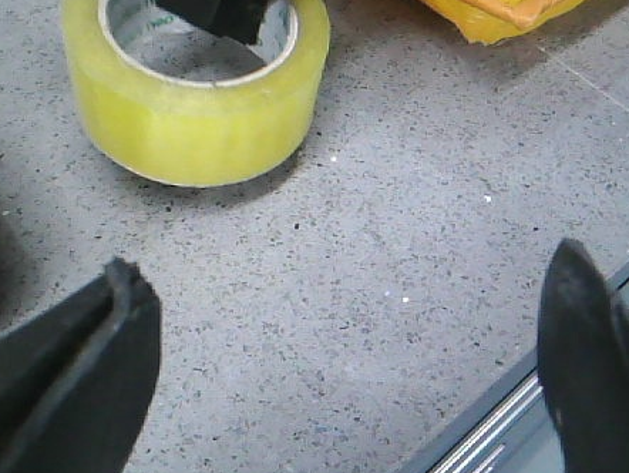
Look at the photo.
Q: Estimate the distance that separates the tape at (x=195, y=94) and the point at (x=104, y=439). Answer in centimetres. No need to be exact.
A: 20 cm
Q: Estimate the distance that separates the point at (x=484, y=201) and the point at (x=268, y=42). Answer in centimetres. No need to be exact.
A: 14 cm
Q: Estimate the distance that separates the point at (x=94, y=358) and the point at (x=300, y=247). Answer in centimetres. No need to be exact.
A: 24 cm
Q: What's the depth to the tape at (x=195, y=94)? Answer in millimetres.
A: 282 mm
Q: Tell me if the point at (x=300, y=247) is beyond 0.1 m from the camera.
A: yes
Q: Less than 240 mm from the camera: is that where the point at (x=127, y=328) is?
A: yes
